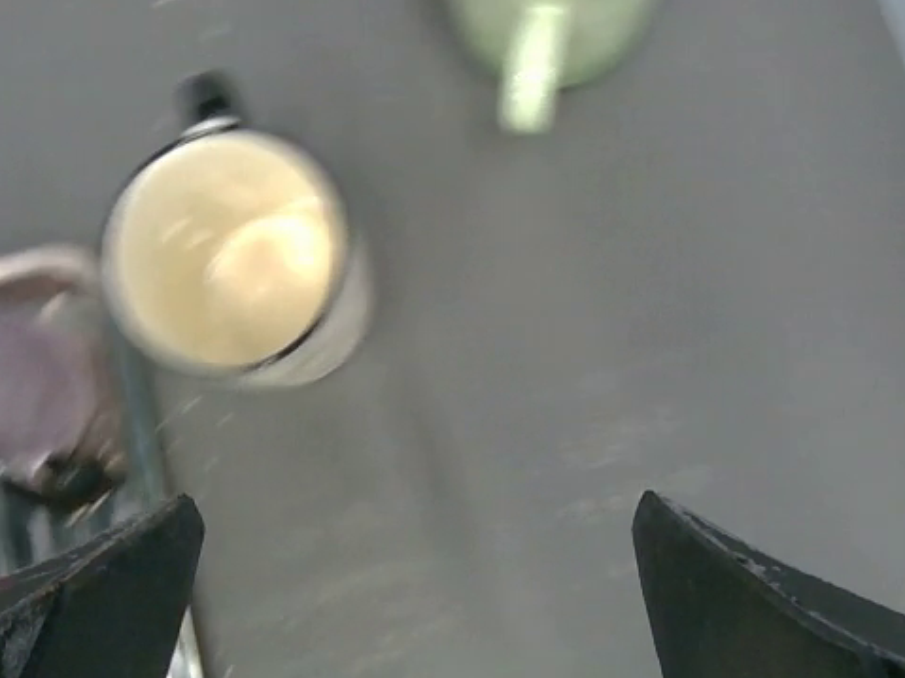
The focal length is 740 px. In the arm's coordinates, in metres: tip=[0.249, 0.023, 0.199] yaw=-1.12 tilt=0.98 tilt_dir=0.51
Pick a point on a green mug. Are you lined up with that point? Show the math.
Green mug: pixel (545, 19)
Spot straight below the gripper: (457, 503)
Gap right in the picture ≈ 0.036 m
Gap up in the picture ≈ 0.176 m
Picture right, in the arm's axes = (cos(yaw), sin(yaw)) = (cos(-1.12), sin(-1.12)) = (0.436, -0.900)
Picture up, in the arm's axes = (-sin(yaw), cos(yaw)) = (0.900, 0.436)
Move = gap right × picture right + gap up × picture up = 0.036 × (0.436, -0.900) + 0.176 × (0.900, 0.436) = (0.174, 0.044) m
New position = tip + move = (0.249, 0.023) + (0.174, 0.044) = (0.423, 0.067) m
Length of the move = √(0.174² + 0.044²) = 0.179 m
Lined up (within 0.02 m)? 0.179 ≥ 0.02, so no
